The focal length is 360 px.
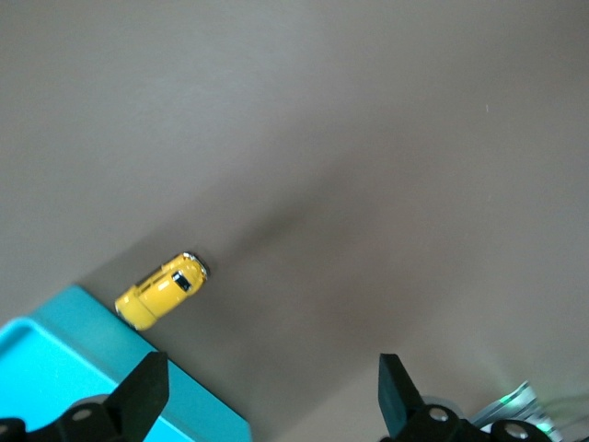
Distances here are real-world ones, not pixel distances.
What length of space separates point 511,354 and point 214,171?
51.4 cm

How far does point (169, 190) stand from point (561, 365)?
0.65 metres

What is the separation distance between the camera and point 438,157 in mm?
441

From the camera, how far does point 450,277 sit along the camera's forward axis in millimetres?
488

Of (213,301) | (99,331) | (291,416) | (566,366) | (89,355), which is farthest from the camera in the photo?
(566,366)

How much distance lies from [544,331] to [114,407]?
24.47 inches

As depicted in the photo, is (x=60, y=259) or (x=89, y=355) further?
(x=60, y=259)

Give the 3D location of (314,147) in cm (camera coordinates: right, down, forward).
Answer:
(1.9, -8.9, 41.2)

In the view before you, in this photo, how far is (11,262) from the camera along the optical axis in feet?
1.27

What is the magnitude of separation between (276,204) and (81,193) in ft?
0.70

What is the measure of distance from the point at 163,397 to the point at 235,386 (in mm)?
360

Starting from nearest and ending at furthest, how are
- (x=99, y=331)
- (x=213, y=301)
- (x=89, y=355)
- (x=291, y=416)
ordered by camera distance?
(x=89, y=355)
(x=99, y=331)
(x=213, y=301)
(x=291, y=416)

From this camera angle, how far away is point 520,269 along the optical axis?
505 mm

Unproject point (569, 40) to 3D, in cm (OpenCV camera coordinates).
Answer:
(33.1, -22.4, 43.2)

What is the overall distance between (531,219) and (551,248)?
6.0 centimetres

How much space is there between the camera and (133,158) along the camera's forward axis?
15.05 inches

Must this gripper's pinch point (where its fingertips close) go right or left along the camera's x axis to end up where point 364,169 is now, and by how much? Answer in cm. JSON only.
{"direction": "right", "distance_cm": 9.1}

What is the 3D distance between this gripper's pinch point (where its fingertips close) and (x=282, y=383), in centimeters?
35.6

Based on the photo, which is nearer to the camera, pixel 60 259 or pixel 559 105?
pixel 60 259

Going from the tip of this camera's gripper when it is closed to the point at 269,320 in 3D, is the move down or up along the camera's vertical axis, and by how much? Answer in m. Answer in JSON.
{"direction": "down", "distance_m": 0.061}

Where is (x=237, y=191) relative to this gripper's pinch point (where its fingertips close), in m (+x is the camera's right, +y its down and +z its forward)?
(-0.058, -0.100, 0.246)

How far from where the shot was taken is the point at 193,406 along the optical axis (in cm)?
41.5

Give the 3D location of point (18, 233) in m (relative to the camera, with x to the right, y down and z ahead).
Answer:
(-0.301, 0.009, 0.381)

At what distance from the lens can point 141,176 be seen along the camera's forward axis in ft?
1.27

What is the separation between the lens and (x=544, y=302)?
1.731 ft

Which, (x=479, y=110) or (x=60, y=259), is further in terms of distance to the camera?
(x=479, y=110)

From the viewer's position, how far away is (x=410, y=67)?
1.337ft
